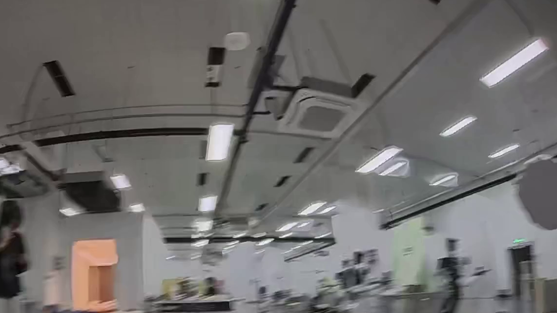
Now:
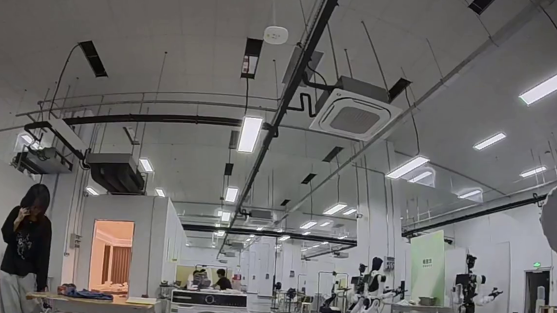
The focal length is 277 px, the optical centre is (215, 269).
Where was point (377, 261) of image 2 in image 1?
[358, 254]
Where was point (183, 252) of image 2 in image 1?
[166, 265]
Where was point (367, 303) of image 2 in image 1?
[353, 297]
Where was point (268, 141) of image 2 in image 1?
[238, 147]
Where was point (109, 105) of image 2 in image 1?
[78, 123]
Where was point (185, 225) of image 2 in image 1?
[165, 239]
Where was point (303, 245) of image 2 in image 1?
[284, 247]
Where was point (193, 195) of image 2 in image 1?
[169, 207]
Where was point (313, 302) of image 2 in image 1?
[300, 302]
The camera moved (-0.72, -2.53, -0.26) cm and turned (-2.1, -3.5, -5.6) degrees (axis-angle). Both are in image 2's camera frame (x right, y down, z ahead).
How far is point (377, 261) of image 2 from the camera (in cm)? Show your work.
Match in image 1: (358, 254)
Lens distortion: too large to triangulate
Depth by eye ≈ 456.9 cm
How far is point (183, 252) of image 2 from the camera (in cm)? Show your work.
Match in image 1: (166, 265)
Lens distortion: small
Without the rotation = (166, 265) rotated by (2.1, 3.5, 5.6) degrees = (184, 251)
Shift in x = 184 − 183 = 1 px, too small to triangulate
Depth by eye ≈ 843.3 cm
